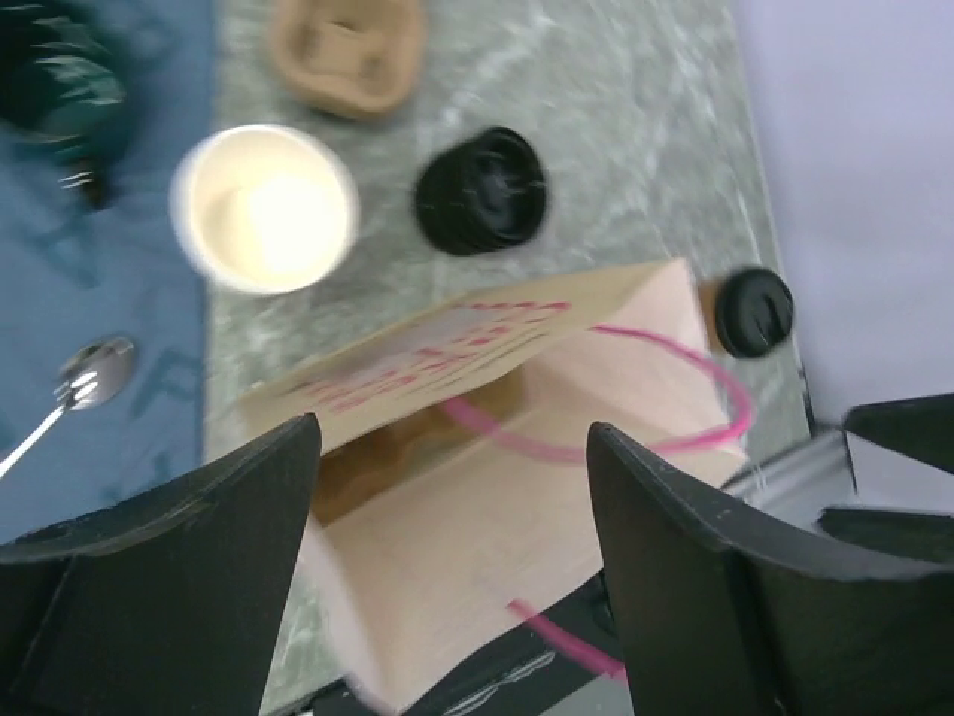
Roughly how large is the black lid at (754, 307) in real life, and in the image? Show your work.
True span ≈ 8.0 cm
Edge pixels: (754, 269), (754, 357)
Span in pixels = 357 − 269 = 88 px
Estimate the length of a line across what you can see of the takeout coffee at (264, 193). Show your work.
True span ≈ 8.7 cm
Edge pixels: (264, 126), (264, 293)
Span in pixels = 293 − 126 = 167 px
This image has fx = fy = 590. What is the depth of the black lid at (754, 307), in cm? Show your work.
Distance = focal length × true span ÷ span in pixels = 590 × 8.0 ÷ 88 = 53.6 cm
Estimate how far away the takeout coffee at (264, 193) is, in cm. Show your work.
Distance = focal length × true span ÷ span in pixels = 590 × 8.7 ÷ 167 = 30.7 cm
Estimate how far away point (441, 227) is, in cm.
46.3
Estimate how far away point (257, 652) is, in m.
0.108
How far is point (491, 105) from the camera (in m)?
0.529
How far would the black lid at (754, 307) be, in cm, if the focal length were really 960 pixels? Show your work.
Distance = focal length × true span ÷ span in pixels = 960 × 8.0 ÷ 88 = 87.3 cm
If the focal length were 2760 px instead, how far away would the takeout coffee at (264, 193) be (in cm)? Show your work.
Distance = focal length × true span ÷ span in pixels = 2760 × 8.7 ÷ 167 = 143.8 cm
